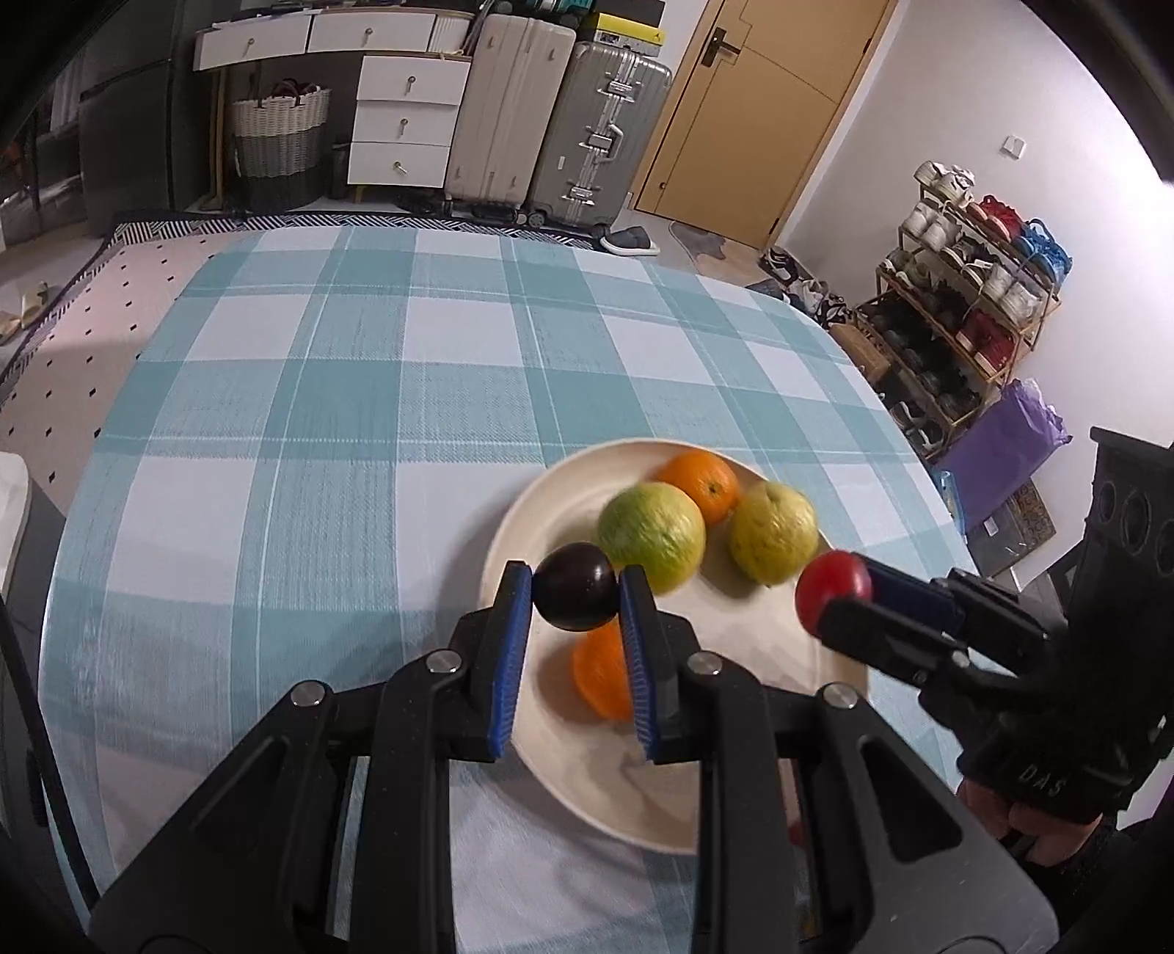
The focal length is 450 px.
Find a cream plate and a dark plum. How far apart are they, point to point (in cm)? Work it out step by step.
Cream plate: at (667, 801), depth ≈ 13.7 cm
Dark plum: at (575, 596), depth ≈ 12.0 cm
Difference across the image ≈ 10.4 cm
Depth difference = 13.7 - 12.0 = 1.7 cm
Straight-line distance = sqrt(difference across the image^2 + depth difference^2) = sqrt(10.4^2 + 1.7^2) = 10.5 cm
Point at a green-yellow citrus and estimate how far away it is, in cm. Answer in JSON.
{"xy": [650, 536], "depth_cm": 16.6}
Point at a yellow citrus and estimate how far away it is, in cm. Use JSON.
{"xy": [775, 533], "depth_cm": 19.2}
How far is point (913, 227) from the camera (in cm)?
114.3
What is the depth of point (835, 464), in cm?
32.2
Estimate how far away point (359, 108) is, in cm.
96.8
